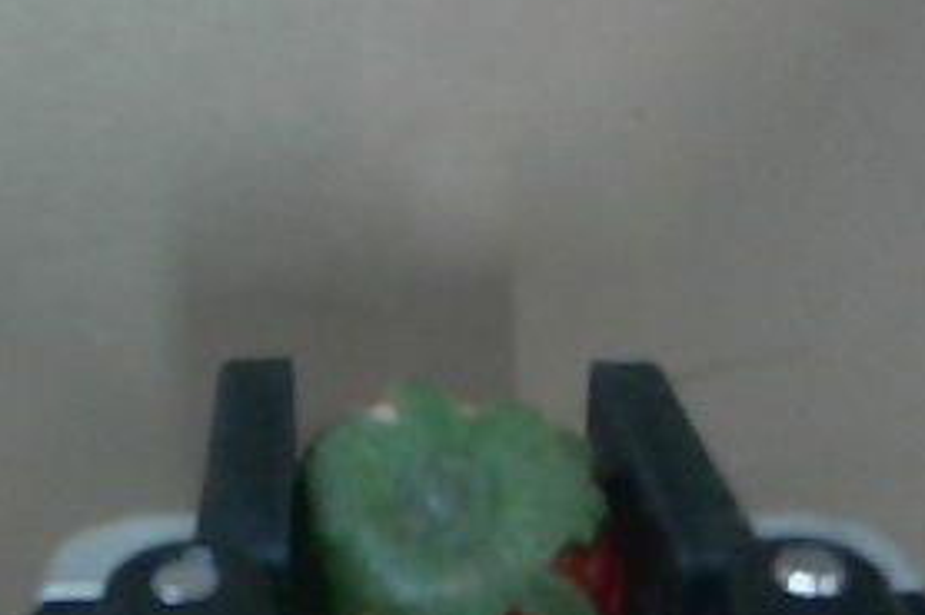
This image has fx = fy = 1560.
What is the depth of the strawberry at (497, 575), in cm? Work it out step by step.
Real size ≈ 2.7 cm
Opposite edges: (314, 575), (620, 575)
Size in pixels = 620 - 314 = 306 px
Distance from the camera = focal length · real size / size in pixels = 1560 · 2.7 / 306 = 13.8 cm
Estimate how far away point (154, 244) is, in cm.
16.0
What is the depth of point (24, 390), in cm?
16.4
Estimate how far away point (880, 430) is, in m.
0.16
